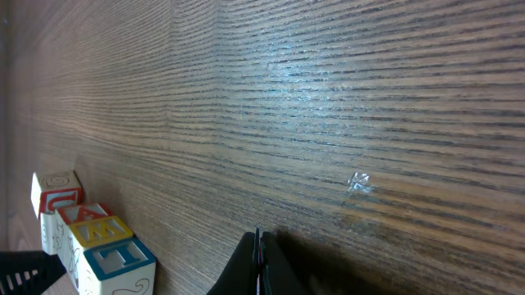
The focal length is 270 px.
How far would my fingertips travel in a straight line to get to the animal-marked cube at (119, 269)? In centimeters, please.
9.3
